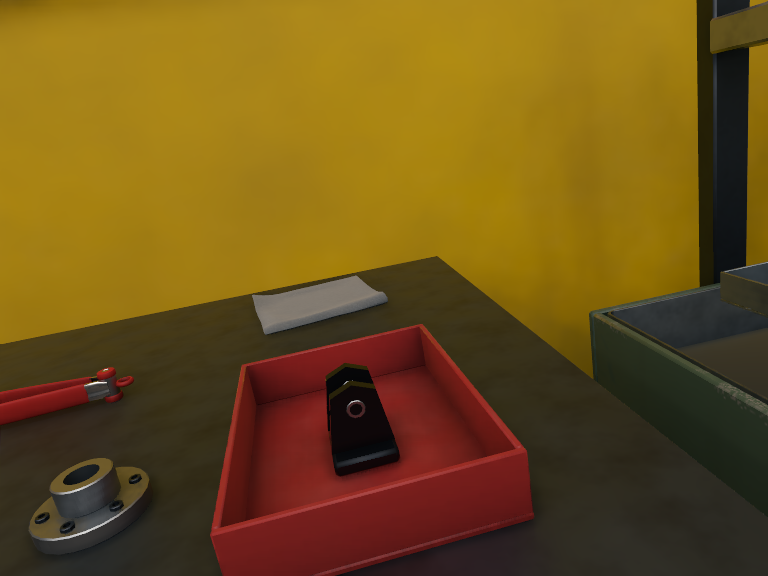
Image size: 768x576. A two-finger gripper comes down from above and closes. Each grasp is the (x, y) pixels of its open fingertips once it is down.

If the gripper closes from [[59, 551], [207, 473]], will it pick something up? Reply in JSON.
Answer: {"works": false, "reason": "slips"}

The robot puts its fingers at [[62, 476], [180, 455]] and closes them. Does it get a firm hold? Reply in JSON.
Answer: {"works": false, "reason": "misses"}

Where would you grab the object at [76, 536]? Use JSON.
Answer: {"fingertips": [[8, 548], [167, 472]]}

